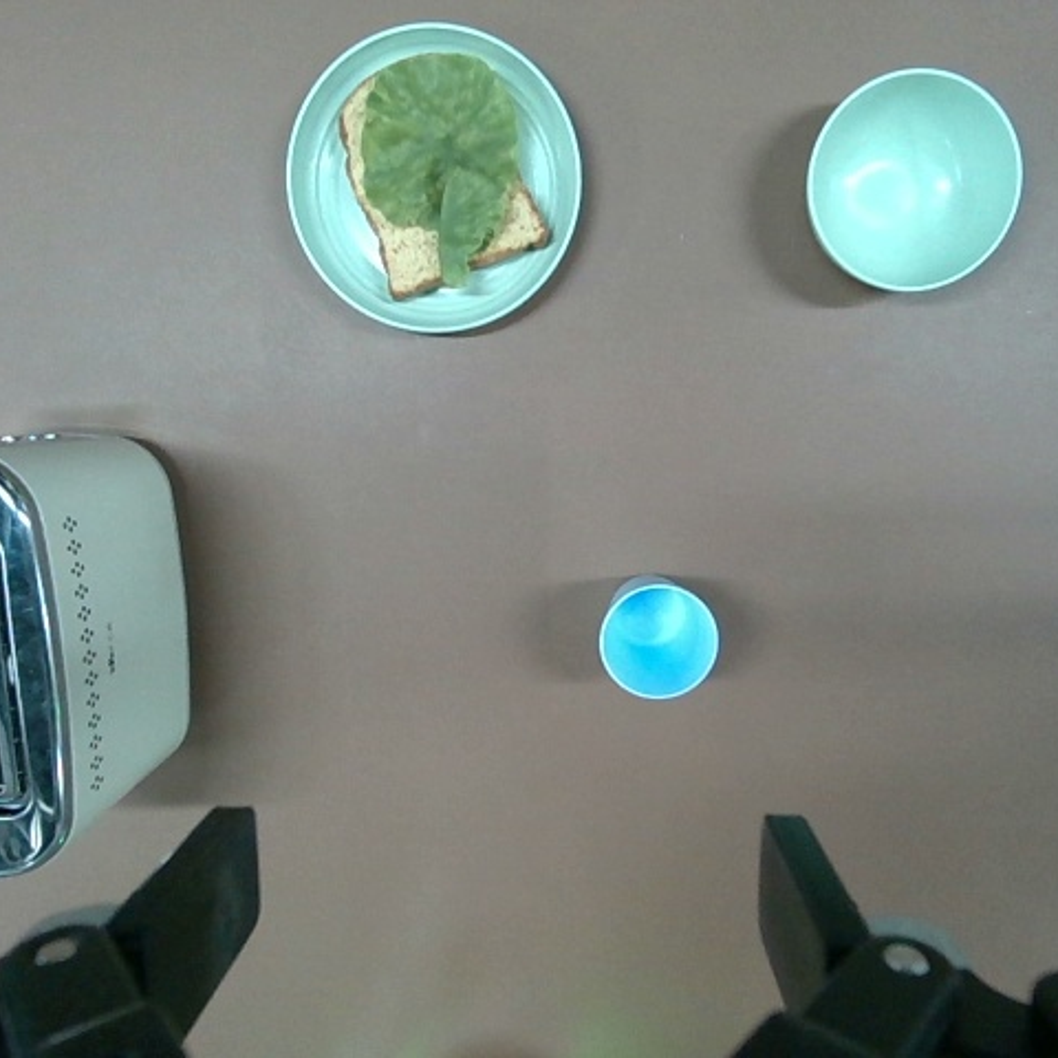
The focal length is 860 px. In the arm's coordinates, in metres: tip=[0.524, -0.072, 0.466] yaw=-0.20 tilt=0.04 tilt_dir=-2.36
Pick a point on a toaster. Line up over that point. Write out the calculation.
Toaster: at (20, 556)
Where the gripper would land: (564, 546)
Offset right in the picture: about -0.290 m
Offset up in the picture: about 0.021 m
Picture right, in the arm's axes = (cos(yaw), sin(yaw)) = (cos(-0.20), sin(-0.20)) = (0.980, -0.199)
Picture up, in the arm's axes = (-sin(yaw), cos(yaw)) = (0.199, 0.980)
Move = offset right * picture right + offset up * picture up = -0.290 * (0.980, -0.199) + 0.021 * (0.199, 0.980) = (-0.280, 0.078) m
Goal = tip + move = (0.524, -0.072) + (-0.280, 0.078) = (0.244, 0.006) m
Length of the move = sqrt((-0.280)^2 + 0.078^2) = 0.291 m
Lined up before moving (within 0.02 m)? 0.291 >= 0.02, so no
